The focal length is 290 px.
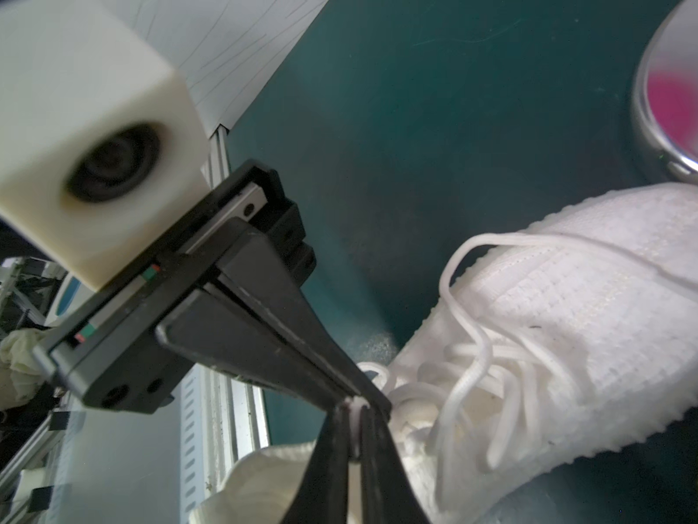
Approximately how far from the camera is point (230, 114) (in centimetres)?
56.8

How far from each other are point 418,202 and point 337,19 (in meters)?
0.358

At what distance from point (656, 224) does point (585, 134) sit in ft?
0.297

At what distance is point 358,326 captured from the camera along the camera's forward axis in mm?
233

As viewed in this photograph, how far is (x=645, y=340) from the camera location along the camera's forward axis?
10.9 cm

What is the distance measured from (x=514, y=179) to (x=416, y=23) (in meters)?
0.229

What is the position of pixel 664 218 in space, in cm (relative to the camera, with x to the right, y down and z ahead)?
(12.5, -1.6, 11.8)

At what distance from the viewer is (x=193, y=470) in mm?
289

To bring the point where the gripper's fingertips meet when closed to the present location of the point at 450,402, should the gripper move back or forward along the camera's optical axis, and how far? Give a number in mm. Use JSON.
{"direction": "forward", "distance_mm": 20}

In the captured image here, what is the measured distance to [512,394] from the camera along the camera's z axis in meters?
0.117

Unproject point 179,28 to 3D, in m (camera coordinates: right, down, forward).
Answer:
(-0.266, -0.343, 0.451)

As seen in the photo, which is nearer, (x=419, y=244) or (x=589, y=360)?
(x=589, y=360)

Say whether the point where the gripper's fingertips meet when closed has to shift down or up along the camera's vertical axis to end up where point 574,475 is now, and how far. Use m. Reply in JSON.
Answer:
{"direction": "down", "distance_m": 0.042}

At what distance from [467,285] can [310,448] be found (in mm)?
105

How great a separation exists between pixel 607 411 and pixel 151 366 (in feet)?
0.537

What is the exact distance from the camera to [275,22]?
48.1cm

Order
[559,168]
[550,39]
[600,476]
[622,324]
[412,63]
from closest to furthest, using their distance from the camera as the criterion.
[622,324], [600,476], [559,168], [550,39], [412,63]

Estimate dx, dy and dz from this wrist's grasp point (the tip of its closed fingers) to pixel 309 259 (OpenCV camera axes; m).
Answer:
(-0.018, -0.050, 0.039)

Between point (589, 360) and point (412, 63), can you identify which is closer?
point (589, 360)

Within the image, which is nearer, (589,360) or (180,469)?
(589,360)

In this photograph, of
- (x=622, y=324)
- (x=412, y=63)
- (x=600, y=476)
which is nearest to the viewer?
(x=622, y=324)

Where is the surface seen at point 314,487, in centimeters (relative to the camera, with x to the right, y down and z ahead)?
(-0.7, 4.5, 6.4)

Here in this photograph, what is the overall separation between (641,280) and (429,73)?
0.803 feet

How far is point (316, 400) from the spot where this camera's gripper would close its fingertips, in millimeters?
17

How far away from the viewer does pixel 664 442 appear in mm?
126

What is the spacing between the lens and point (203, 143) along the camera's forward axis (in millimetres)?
82

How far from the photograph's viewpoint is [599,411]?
0.112 meters
